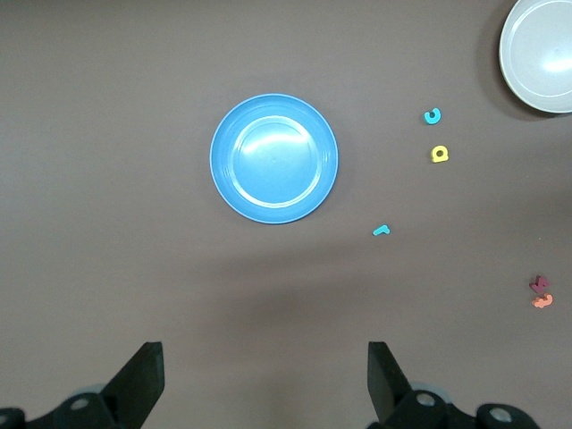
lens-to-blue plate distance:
54.7 cm
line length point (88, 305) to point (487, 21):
79.2 cm
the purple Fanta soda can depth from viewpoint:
no purple Fanta soda can in view
